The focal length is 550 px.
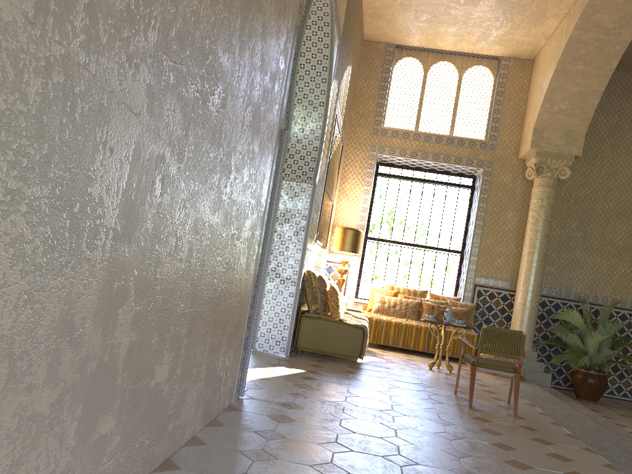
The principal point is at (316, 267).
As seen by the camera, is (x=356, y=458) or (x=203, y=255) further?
(x=356, y=458)

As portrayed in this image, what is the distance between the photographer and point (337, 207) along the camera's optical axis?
48.3 feet

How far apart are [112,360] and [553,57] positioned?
41.3 ft

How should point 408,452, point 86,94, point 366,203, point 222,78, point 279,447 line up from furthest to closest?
point 366,203 → point 408,452 → point 279,447 → point 222,78 → point 86,94

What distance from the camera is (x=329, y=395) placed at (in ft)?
23.4

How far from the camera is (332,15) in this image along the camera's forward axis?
28.0 ft

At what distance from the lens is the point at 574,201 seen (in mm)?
14092

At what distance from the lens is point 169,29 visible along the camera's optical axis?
9.64 feet

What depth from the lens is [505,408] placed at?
8.21 m

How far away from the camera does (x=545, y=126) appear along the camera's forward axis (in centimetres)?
1308

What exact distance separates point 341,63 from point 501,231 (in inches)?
251

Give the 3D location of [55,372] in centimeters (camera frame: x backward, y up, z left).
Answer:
(-238, -46, 113)

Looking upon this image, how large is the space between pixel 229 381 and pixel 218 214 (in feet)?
6.79

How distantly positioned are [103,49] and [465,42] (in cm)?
1343

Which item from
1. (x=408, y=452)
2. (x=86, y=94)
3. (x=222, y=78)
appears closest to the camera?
(x=86, y=94)

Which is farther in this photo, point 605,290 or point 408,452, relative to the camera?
point 605,290

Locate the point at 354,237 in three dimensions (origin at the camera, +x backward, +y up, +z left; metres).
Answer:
(-13.55, 0.73, -0.96)

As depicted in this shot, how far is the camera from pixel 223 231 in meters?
4.55

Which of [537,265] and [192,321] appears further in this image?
[537,265]

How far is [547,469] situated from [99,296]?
4.72m

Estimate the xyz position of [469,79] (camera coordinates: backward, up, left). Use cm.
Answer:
(-1474, 506, -414)

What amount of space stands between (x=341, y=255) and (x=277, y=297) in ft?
17.0

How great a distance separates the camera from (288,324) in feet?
31.9
